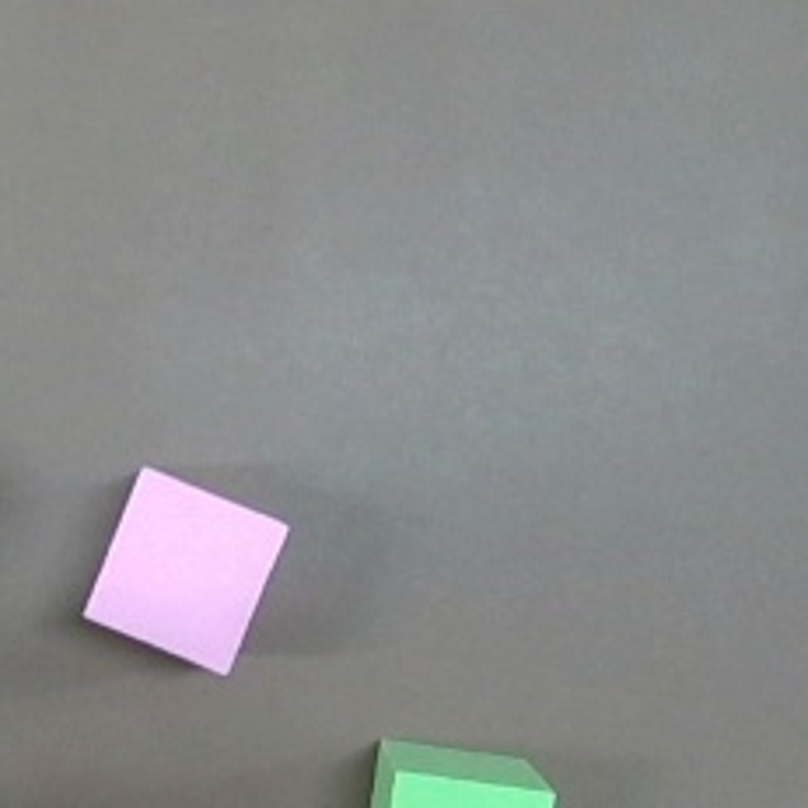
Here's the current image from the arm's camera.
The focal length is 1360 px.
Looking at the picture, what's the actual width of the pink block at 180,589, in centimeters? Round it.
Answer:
About 6 cm.
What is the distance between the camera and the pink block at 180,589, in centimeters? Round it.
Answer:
About 50 cm.
